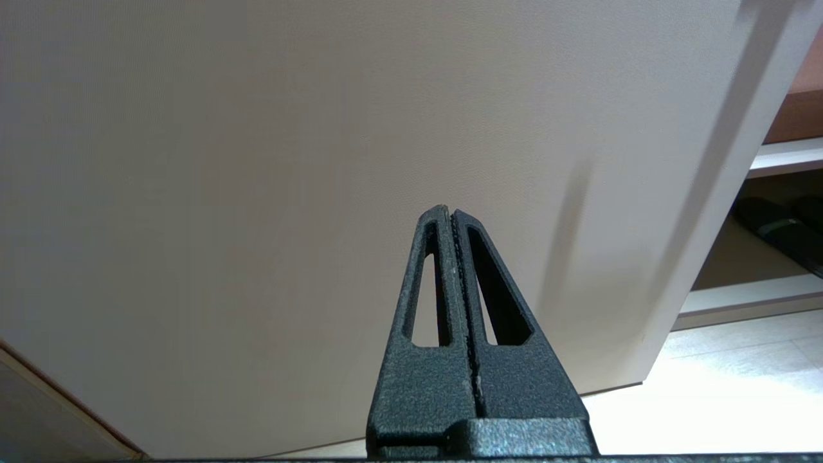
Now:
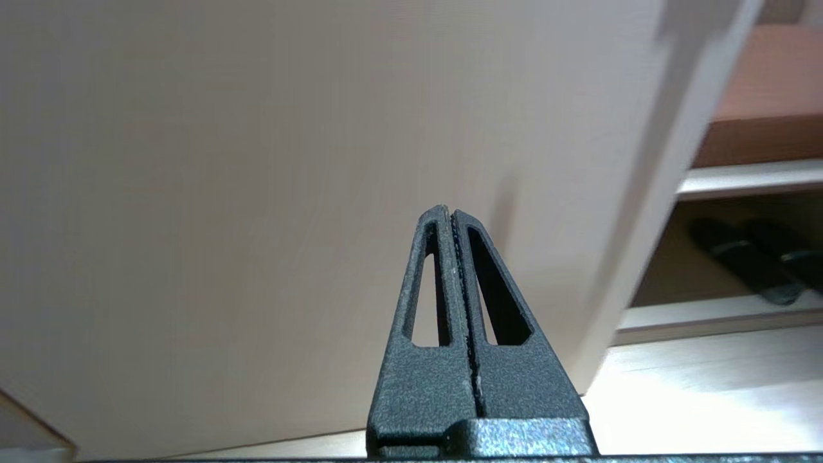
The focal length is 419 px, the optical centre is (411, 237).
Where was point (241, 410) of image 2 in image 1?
[305, 413]
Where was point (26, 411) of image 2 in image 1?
[101, 421]
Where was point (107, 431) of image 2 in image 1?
[175, 439]
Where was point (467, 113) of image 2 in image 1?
[546, 101]
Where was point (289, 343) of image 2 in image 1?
[357, 343]
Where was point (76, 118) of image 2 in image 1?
[168, 127]
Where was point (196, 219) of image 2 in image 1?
[275, 222]
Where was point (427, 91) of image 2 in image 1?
[508, 81]
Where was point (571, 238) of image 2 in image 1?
[640, 222]
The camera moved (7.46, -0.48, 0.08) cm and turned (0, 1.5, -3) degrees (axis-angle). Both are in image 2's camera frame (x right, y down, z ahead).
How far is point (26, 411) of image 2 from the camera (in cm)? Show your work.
In image 1: (101, 421)
Lens distortion: small
Without the rotation = (101, 421) rotated by (0, -1.5, 3) degrees = (74, 408)
Disparity in x = 74 − 26 = 48 px
Pixels from centre = 74 − 411 = -337 px
Depth = (focal length × move right − pixels from centre × move ahead) ÷ disparity = (419 × 7.46 − (-337) × 0.08) ÷ 48 = (3125.74 − (-26.96)) ÷ 48 = 3152.7 ÷ 48 = 65.7 cm
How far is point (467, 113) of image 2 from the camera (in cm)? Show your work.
In image 1: (546, 101)
Lens distortion: small
Without the rotation = (546, 101) rotated by (0, -1.5, 3) degrees = (541, 109)
Disparity in x = 541 − 467 = 74 px
Pixels from centre = 541 − 411 = 130 px
Depth = (focal length × move right − pixels from centre × move ahead) ÷ disparity = (419 × 7.46 − 130 × 0.08) ÷ 74 = (3125.74 − 10.4) ÷ 74 = 3115.34 ÷ 74 = 42.1 cm
